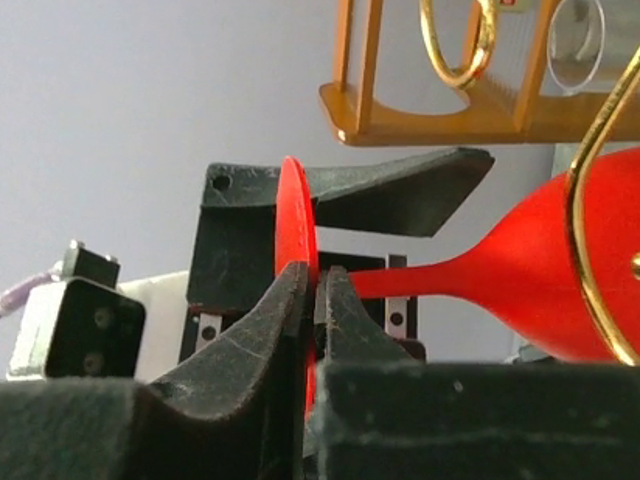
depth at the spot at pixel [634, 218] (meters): 0.166
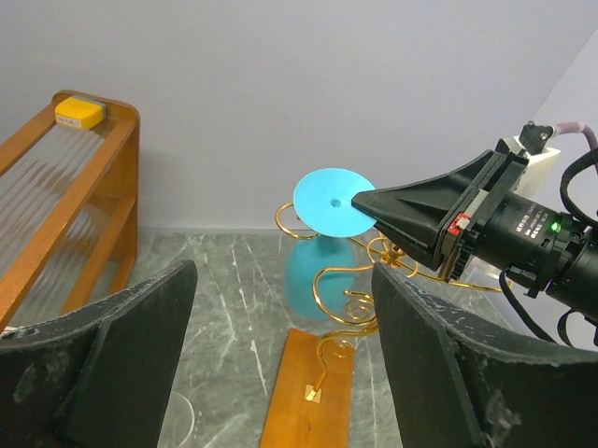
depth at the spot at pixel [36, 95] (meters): 0.553
